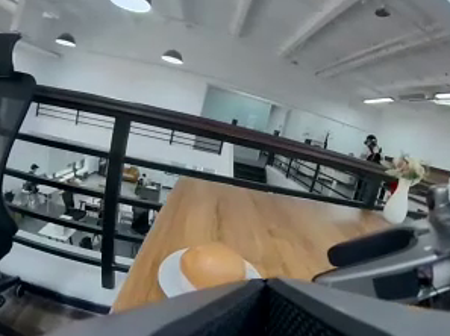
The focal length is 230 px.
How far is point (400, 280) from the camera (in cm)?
13.2
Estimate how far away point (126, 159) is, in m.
0.91
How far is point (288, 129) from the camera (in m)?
6.19
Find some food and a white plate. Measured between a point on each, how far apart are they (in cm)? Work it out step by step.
Food: pixel (209, 264), depth ≈ 27.4 cm
White plate: pixel (171, 282), depth ≈ 28.0 cm
Gap in the image plane ≈ 6.5 cm
Depth gap = 28.0 - 27.4 = 0.6 cm
Total distance = √(gap in the image plane² + depth gap²) = √(6.5² + 0.6²) = 6.5 cm
